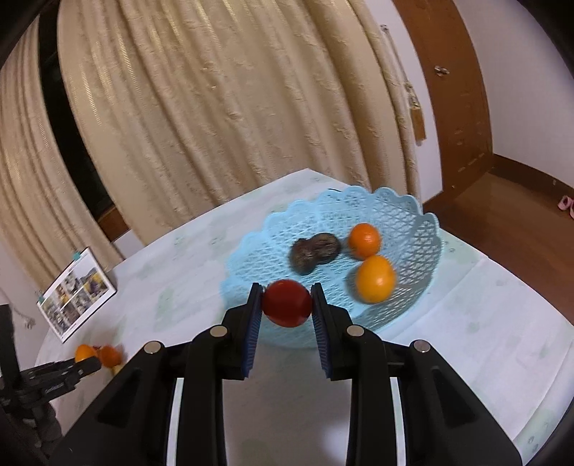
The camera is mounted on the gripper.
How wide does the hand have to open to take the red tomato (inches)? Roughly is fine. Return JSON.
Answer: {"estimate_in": 1}
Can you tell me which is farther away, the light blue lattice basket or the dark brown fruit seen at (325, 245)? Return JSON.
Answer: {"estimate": "dark brown fruit"}
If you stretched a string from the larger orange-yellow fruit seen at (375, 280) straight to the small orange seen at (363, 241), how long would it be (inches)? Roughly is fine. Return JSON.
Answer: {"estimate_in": 2}
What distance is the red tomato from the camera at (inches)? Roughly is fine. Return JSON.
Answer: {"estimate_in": 4}
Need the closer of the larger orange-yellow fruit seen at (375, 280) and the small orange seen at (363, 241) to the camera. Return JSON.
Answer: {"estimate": "larger orange-yellow fruit"}
